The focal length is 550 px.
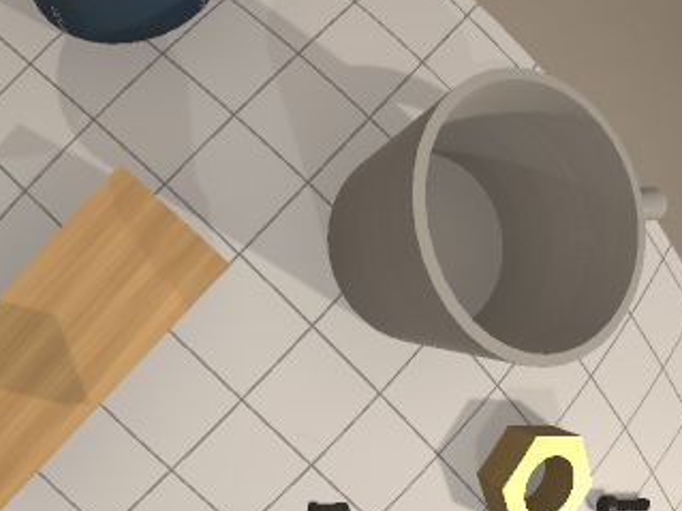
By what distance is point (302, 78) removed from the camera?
0.632 ft

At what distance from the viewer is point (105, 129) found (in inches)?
6.80

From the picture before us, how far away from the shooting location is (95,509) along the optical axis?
0.527 feet

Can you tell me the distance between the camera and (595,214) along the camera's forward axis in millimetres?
152
